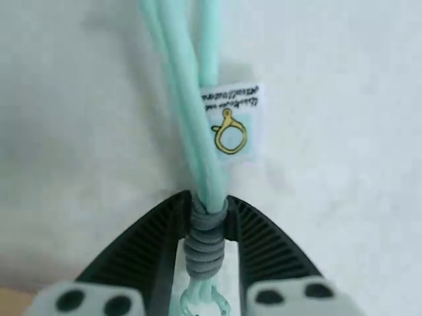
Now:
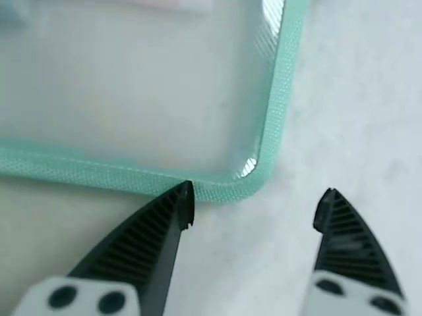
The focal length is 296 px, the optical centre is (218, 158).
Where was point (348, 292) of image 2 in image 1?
on the gripper
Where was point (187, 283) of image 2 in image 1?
out of view
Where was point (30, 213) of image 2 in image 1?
out of view
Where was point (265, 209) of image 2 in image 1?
out of view
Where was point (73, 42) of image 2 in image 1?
out of view
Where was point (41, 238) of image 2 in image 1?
out of view
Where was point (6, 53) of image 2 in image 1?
out of view
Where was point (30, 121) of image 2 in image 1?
out of view
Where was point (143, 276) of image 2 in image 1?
on the gripper
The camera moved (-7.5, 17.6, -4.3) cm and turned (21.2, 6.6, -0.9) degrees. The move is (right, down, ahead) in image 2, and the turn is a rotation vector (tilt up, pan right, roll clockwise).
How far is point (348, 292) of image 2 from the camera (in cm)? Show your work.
Same point in image 1: it moves with the camera, so can't triangulate
Estimated depth ~ 7.9 cm
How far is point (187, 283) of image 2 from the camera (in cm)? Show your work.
Same point in image 1: out of view, so can't triangulate
Estimated depth ~ 15.5 cm
